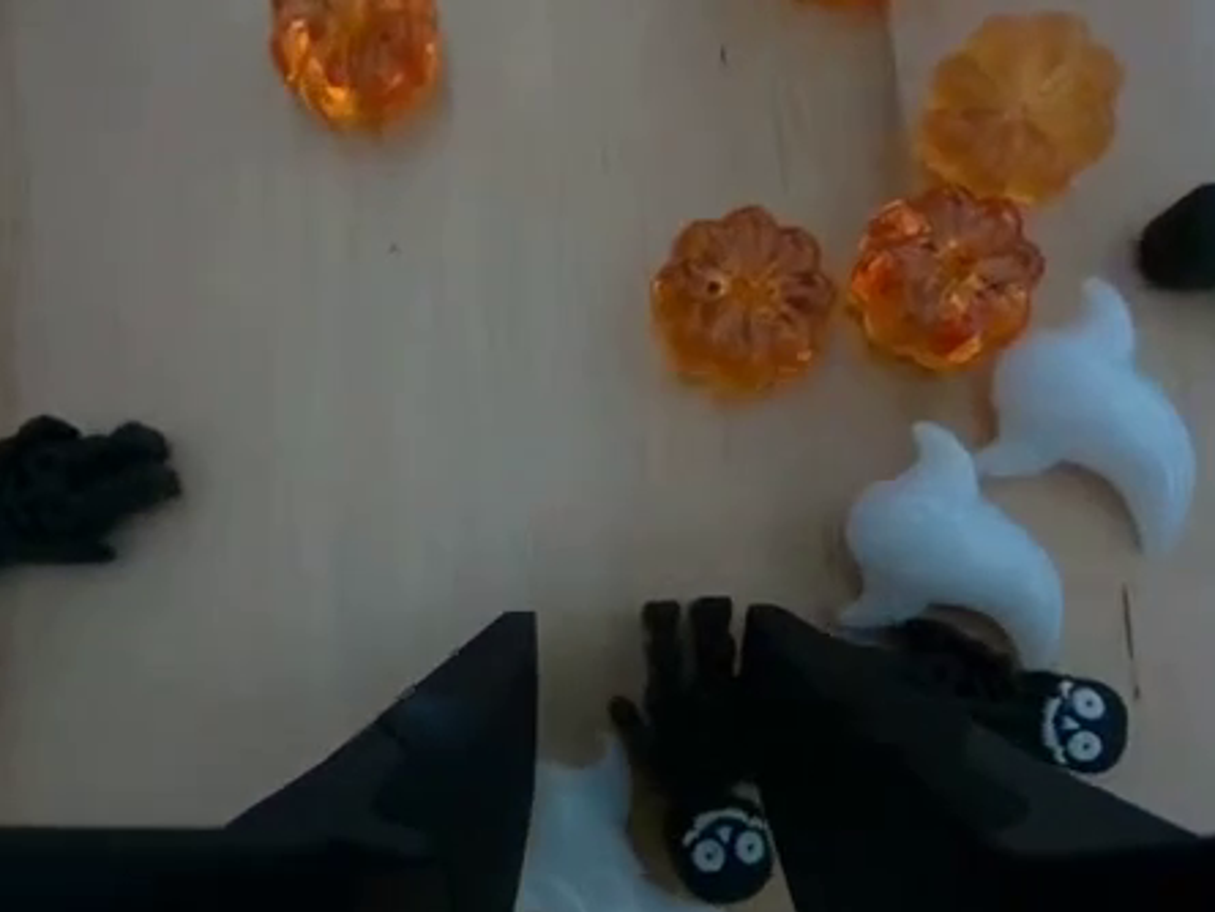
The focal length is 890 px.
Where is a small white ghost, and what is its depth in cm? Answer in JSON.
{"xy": [1082, 413], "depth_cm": 10.8}
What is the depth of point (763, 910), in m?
0.11
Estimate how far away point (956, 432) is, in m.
0.12
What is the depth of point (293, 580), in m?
0.12
